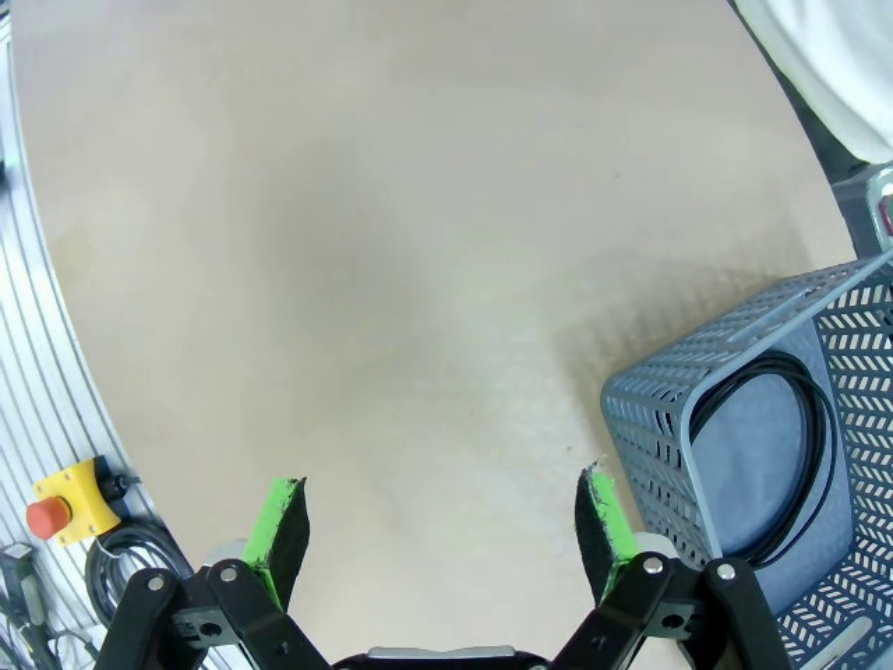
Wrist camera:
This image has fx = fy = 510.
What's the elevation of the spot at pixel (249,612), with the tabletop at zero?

About 238 mm.

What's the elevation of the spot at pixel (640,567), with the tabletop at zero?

About 231 mm.

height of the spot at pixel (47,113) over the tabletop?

About 0 mm.

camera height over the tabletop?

About 315 mm.

